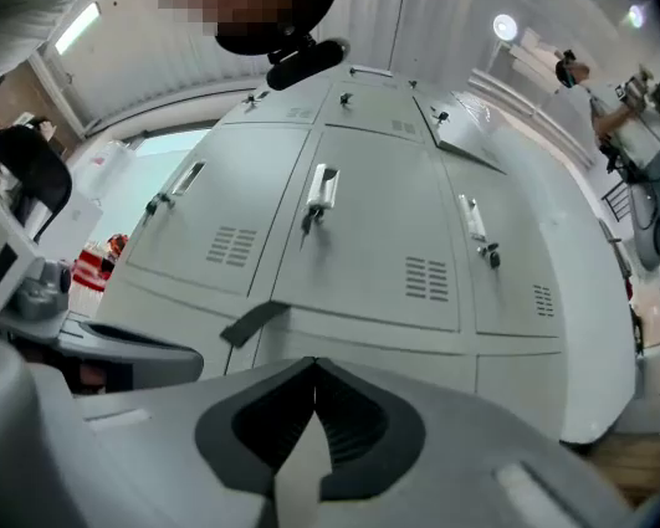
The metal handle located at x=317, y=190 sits 29.9 centimetres from the camera.
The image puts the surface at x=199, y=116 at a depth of 152.9 centimetres.
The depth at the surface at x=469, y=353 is 21.0 centimetres.
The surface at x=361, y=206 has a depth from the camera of 29.3 centimetres.
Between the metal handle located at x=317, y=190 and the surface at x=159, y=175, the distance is 194.8 centimetres.
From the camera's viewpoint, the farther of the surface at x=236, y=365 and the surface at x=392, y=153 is the surface at x=392, y=153.
